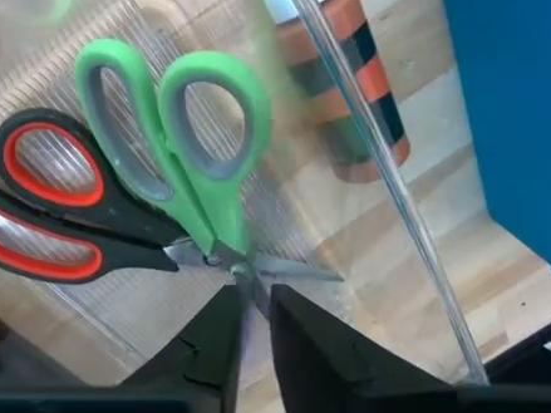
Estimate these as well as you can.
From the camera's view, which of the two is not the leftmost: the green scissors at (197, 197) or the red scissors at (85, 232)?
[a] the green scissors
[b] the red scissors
a
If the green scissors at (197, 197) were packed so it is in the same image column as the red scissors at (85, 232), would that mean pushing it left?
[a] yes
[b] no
a
